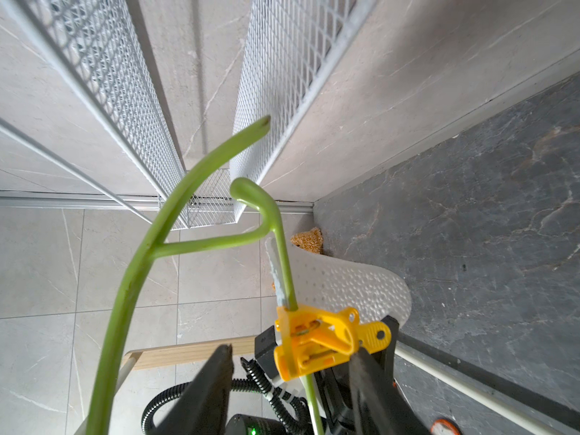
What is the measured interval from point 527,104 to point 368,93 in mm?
168

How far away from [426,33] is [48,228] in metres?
0.925

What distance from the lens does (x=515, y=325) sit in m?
0.271

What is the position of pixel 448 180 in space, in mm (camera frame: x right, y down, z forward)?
(230, -50, 349)

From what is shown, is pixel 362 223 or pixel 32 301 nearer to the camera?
pixel 362 223

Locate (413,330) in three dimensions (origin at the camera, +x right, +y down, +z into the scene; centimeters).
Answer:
(21.1, 17.9, 41.0)

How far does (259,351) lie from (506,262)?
0.294 metres

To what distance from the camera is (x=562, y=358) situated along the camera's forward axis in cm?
23.5

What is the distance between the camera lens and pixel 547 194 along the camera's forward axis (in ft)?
0.803

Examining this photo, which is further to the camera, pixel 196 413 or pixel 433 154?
pixel 433 154

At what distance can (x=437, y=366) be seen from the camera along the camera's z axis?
360mm

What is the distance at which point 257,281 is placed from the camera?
2.644ft

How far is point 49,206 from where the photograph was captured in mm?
673

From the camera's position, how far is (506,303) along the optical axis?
0.280 m

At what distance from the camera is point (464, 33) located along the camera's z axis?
221 millimetres

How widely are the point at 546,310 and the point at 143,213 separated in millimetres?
862

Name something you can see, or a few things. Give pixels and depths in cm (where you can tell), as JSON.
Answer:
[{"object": "lime-green hanger", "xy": [128, 282]}, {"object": "white wire basket", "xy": [116, 75]}, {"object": "top yellow clip", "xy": [320, 338], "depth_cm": 12.6}]
